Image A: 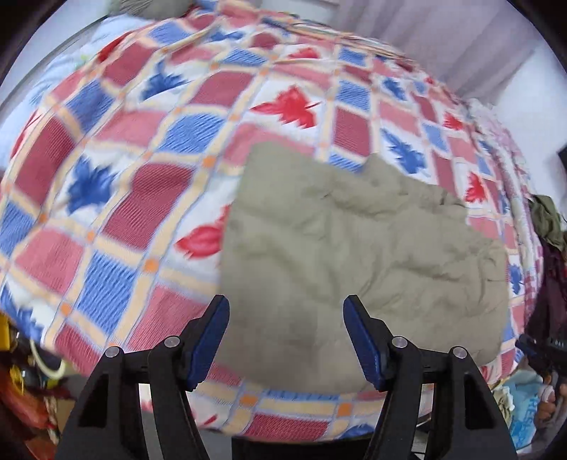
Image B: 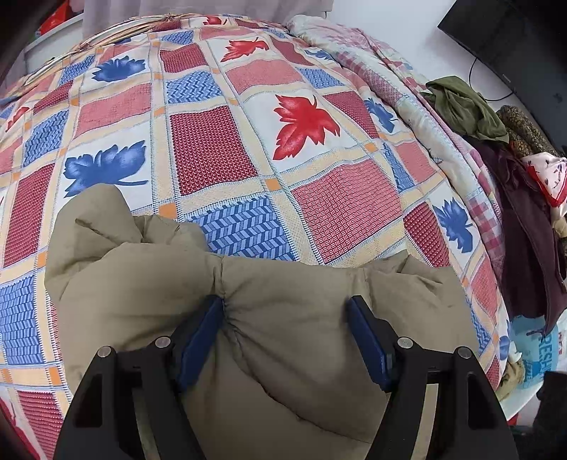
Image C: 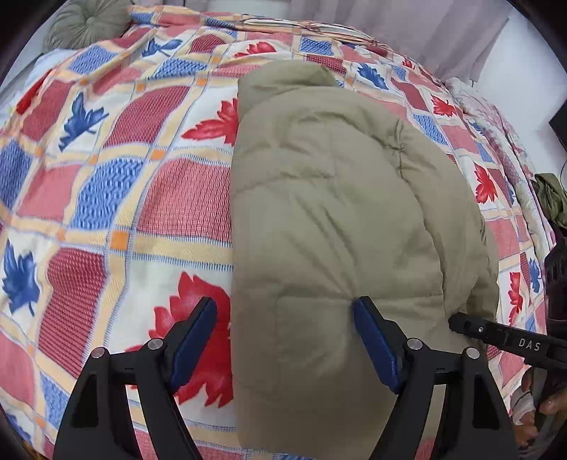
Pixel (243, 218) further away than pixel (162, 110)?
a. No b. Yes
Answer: a.
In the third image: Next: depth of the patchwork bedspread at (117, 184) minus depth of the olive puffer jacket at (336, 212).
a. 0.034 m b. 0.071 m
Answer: b.
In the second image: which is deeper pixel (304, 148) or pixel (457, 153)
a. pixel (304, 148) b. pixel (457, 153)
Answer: b.
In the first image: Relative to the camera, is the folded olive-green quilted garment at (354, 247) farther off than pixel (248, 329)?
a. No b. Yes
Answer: b.
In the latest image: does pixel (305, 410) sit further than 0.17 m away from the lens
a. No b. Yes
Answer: a.
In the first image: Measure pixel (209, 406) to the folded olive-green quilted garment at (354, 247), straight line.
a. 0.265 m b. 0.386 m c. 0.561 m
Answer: a.
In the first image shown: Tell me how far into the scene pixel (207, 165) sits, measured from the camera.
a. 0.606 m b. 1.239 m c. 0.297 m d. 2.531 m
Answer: c.
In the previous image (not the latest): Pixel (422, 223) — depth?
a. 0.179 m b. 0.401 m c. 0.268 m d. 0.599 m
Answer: c.
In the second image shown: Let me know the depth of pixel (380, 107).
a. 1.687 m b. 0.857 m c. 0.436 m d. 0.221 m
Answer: c.
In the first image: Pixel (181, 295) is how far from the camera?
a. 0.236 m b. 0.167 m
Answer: a.
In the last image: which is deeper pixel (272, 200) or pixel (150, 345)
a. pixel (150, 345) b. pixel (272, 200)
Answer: b.
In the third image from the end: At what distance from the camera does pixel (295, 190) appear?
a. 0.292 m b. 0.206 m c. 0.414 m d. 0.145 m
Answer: a.
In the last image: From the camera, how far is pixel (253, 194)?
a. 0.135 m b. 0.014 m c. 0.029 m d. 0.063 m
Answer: a.
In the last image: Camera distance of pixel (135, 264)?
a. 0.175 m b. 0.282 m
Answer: a.
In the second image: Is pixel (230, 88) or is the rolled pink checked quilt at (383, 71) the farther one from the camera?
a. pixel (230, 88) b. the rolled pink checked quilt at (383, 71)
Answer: b.
